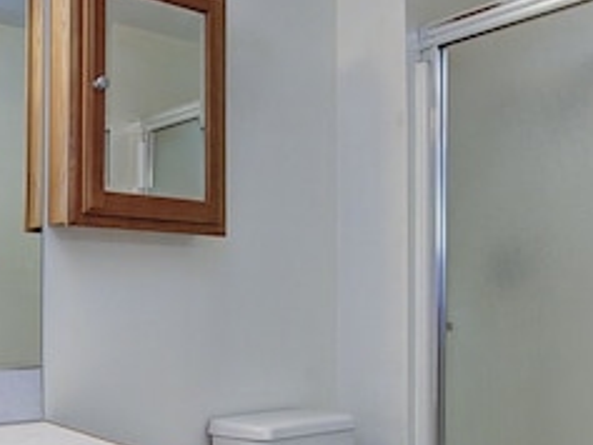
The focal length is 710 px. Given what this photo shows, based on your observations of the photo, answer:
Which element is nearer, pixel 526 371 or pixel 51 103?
pixel 51 103

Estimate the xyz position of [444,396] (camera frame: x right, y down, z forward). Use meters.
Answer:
(0.41, 0.52, 2.23)

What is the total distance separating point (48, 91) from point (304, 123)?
0.90m

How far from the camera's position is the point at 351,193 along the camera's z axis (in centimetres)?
238

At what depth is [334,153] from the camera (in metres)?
2.41

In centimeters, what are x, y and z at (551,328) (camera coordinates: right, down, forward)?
(69, 32, 223)

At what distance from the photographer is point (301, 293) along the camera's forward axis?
225 cm

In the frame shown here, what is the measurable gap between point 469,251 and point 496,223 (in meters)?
0.11

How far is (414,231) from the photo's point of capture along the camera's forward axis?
2.27 meters

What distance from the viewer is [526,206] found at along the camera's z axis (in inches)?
91.0

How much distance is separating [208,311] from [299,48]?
876 millimetres

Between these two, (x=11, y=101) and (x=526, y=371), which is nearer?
(x=11, y=101)

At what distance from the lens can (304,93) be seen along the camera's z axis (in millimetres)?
2322

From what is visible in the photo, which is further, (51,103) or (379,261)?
(379,261)

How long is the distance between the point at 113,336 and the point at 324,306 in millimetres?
797

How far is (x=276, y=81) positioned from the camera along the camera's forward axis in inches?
88.1

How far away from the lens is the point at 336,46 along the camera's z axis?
2.45 m

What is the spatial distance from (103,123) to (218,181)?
36cm

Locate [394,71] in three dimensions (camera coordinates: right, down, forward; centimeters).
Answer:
(26, -44, 232)

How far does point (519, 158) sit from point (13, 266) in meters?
1.52

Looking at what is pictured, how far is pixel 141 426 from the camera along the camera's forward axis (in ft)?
5.75
